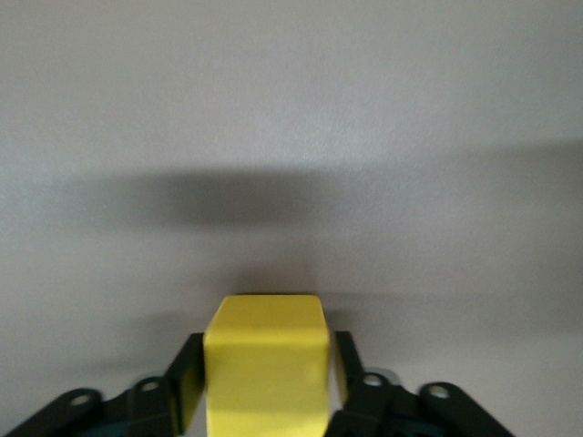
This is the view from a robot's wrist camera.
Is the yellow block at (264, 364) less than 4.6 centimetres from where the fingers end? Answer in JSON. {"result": true}
